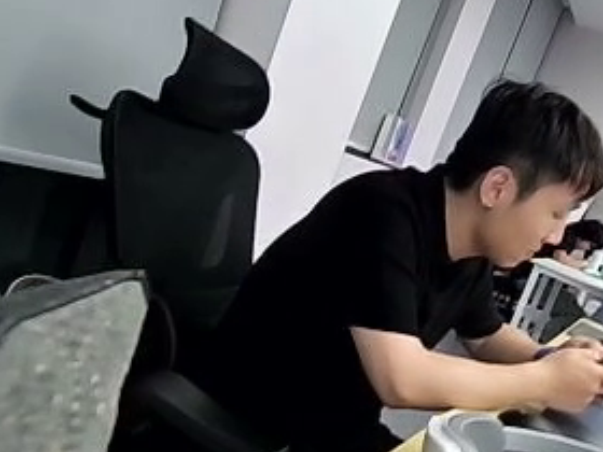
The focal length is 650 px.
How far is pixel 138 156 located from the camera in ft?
3.395

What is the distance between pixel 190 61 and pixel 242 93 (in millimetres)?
98

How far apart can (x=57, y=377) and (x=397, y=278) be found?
807mm

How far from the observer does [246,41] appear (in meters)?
1.418

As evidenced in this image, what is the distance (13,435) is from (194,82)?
3.478 feet

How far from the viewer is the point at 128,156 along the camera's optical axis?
1.017 m

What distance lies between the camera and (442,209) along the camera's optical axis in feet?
3.041

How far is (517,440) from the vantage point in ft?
2.251

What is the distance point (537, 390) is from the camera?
87.2cm

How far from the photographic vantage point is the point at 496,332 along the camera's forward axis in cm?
110.5

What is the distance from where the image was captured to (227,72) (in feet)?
3.666

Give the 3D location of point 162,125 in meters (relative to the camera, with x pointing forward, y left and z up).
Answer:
(1.072, 0.212, 0.154)

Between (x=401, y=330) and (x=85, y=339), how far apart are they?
0.799 m

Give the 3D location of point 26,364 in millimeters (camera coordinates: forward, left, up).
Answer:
(70, 28, -14)

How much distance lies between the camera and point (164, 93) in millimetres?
1081

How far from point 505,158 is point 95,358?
0.855m

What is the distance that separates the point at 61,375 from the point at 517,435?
2.320 feet

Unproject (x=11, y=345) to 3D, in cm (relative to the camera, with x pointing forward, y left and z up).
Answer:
(6.8, 2.8, -1.2)
